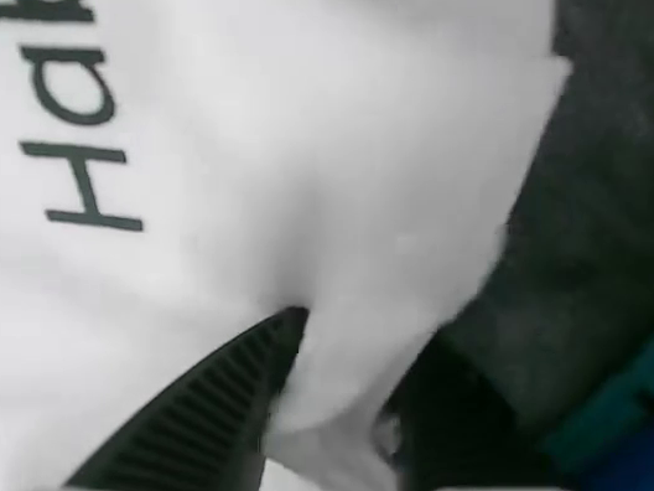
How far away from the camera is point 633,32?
0.326 ft

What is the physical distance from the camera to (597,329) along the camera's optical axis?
0.127 meters

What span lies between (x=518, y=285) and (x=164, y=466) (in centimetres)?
8.1

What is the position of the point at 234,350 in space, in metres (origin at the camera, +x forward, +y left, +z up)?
(0.114, 0.019, -0.021)

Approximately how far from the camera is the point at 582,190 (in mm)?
113

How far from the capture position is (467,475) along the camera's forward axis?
0.082 meters

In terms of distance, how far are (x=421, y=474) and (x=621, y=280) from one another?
0.069 metres

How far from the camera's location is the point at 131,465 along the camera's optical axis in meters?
0.084

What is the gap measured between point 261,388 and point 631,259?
8.3 cm

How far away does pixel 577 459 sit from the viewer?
0.136 meters

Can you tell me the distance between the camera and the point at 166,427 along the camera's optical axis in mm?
92

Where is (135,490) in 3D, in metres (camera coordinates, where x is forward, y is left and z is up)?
(0.079, 0.026, -0.034)

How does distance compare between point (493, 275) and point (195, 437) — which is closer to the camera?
point (195, 437)

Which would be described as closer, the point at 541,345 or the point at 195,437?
the point at 195,437

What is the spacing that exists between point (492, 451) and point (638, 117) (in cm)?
6.9

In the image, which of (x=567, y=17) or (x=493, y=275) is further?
(x=493, y=275)

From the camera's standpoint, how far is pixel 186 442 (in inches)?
3.56

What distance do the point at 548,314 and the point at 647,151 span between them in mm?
41

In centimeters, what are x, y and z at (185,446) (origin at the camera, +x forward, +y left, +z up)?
(8.9, 2.2, -3.1)

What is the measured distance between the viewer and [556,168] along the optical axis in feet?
0.363
